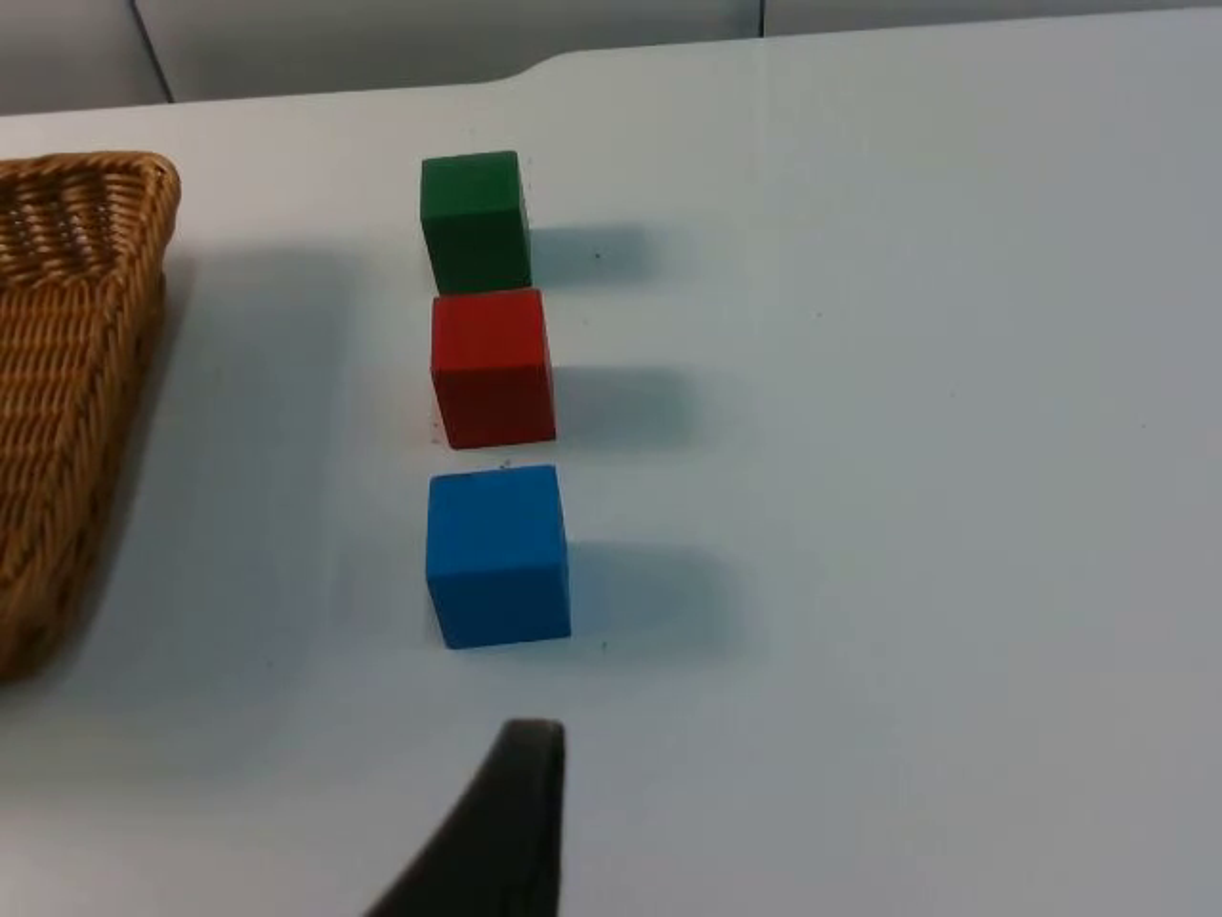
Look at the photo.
The width across the blue cube works out to 4.9 centimetres.
